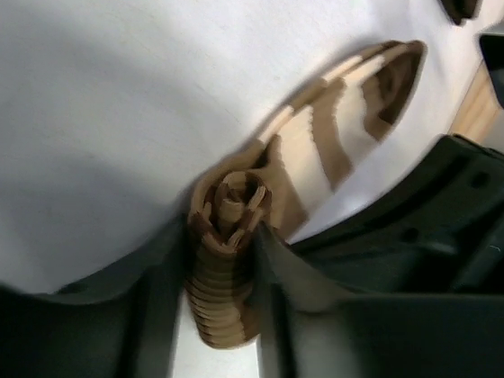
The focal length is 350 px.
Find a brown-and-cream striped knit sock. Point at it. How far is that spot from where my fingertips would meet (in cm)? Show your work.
Where the fingertips would meet: at (218, 225), depth ≈ 14.9 cm
Brown-and-cream striped knit sock: at (276, 181), depth ≈ 17.2 cm
Ahead = object depth − fingertip depth = 17.2 − 14.9 = 2.3 cm
Right of the fingertips ≈ 2.7 cm
Down from the fingertips ≈ -1.9 cm
Distance = √(ahead² + right² + down²) = √(2.3² + 2.7² + (-1.9)²) = 4.0 cm
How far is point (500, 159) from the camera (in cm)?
14.5
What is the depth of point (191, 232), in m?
0.14
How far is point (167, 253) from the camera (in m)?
0.11
